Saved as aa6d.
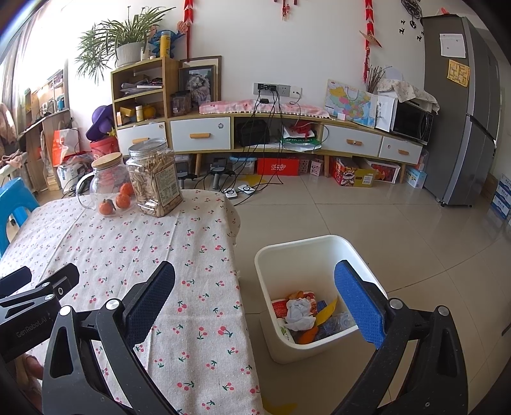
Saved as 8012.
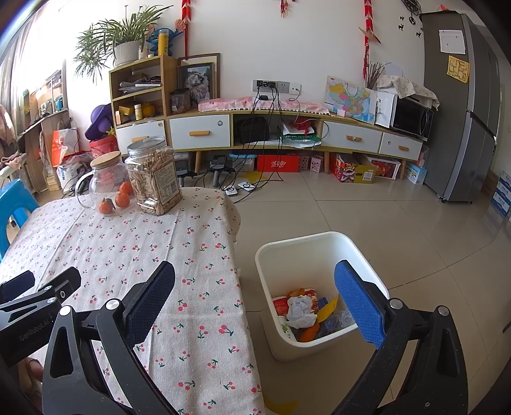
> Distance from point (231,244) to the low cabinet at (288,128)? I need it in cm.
around 102 cm
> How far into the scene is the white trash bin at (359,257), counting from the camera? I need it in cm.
around 37 cm
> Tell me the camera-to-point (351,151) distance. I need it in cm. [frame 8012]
around 117 cm
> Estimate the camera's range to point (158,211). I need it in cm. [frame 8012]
around 38 cm
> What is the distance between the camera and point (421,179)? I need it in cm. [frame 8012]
around 127 cm
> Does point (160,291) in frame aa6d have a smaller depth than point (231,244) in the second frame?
yes
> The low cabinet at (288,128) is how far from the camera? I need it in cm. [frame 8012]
around 115 cm
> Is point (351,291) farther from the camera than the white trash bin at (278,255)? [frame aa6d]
no
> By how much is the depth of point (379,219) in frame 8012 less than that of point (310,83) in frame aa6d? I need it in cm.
27 cm
